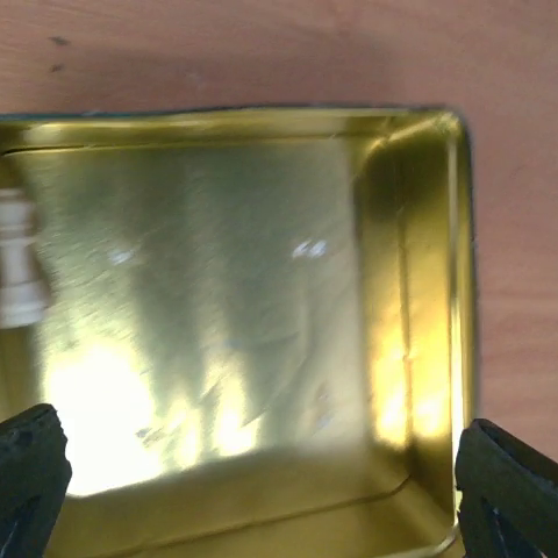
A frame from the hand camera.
In this image, how far are the gripper's fingertips from the gold tin at x=251, y=353?
a: 10 cm
b: 4 cm
c: 7 cm

a

